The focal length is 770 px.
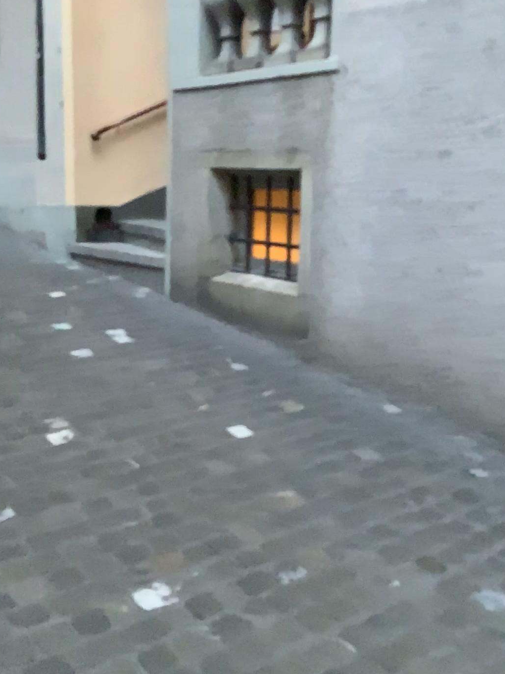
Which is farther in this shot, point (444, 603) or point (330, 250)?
point (330, 250)

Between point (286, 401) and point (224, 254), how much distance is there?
152 centimetres

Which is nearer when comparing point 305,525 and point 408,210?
point 305,525

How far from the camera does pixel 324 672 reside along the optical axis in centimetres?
197

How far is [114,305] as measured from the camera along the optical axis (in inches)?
196

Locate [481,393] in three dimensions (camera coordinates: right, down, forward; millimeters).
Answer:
(1027, 254, 3406)

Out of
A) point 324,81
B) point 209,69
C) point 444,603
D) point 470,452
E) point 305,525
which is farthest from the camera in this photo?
point 209,69

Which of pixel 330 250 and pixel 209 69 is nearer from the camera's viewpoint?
pixel 330 250

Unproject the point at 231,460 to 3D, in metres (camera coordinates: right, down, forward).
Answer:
(-0.08, 0.49, 3.08)

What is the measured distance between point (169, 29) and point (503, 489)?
3.56m

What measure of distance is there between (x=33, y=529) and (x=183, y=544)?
478mm

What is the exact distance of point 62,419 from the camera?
3304 millimetres

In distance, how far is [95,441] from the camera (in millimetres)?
3130

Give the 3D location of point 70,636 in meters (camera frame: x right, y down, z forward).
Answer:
(-0.47, 0.77, 2.04)

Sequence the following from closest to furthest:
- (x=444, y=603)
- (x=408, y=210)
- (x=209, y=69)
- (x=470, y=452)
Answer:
1. (x=444, y=603)
2. (x=470, y=452)
3. (x=408, y=210)
4. (x=209, y=69)

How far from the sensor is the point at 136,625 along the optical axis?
2095mm

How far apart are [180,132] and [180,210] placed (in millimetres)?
498

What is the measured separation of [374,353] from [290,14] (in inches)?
75.8

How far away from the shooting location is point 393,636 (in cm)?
212

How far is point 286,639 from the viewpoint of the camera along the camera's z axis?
2076 millimetres

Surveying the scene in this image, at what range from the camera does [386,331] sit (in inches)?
149

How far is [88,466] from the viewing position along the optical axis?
2.92 metres

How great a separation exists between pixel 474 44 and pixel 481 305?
1.14m
